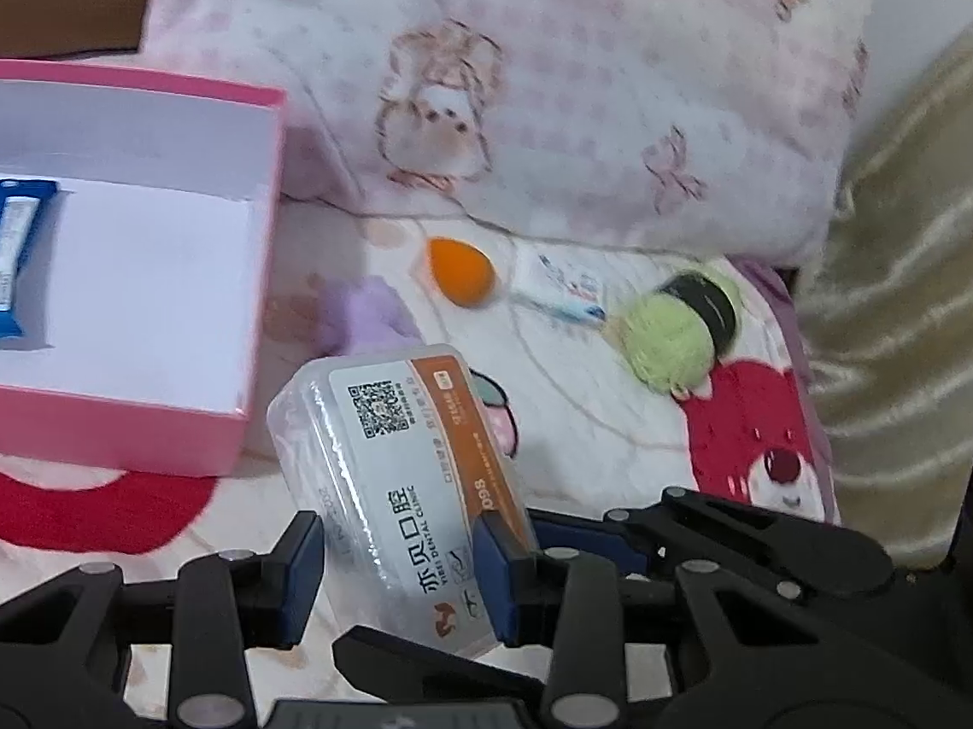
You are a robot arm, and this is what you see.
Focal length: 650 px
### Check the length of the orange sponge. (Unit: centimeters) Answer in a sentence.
I'd say 6.4 centimetres.

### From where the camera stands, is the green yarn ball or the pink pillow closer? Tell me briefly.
The pink pillow, I think.

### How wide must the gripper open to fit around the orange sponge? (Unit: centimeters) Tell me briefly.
About 4.1 centimetres, judging by the image.

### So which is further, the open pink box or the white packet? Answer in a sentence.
The white packet, it's more distant.

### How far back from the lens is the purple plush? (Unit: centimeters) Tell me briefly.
44.3 centimetres.

